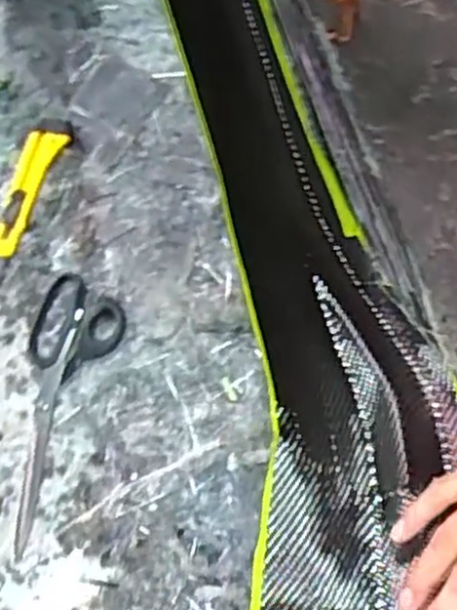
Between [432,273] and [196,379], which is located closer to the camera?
[196,379]

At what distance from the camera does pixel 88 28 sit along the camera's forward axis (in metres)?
0.793

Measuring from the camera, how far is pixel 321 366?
537mm

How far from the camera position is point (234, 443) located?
0.641 m

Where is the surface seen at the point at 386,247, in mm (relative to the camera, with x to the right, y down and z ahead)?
(128, -47, 583)

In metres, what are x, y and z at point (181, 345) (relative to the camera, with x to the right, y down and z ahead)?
(-0.040, 0.036, 0.672)

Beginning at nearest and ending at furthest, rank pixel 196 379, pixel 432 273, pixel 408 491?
pixel 408 491 → pixel 196 379 → pixel 432 273

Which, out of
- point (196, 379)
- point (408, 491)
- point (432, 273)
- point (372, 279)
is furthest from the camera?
point (432, 273)

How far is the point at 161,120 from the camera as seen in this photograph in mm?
739

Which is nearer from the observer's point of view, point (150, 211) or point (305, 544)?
point (305, 544)

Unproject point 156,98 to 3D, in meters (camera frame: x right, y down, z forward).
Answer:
(-0.070, -0.208, 0.751)

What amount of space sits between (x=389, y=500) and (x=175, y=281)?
291mm

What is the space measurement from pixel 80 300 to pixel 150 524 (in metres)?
0.214

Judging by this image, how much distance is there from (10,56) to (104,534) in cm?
49.0

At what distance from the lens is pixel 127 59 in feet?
2.537

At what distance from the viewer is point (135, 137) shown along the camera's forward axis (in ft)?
2.421

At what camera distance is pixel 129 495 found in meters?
0.643

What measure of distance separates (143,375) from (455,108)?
119.1 cm

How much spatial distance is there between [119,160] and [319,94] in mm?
215

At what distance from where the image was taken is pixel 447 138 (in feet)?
5.125

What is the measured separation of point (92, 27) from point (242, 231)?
0.356 meters

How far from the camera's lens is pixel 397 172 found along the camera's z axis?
5.057ft

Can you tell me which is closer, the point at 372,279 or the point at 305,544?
the point at 305,544
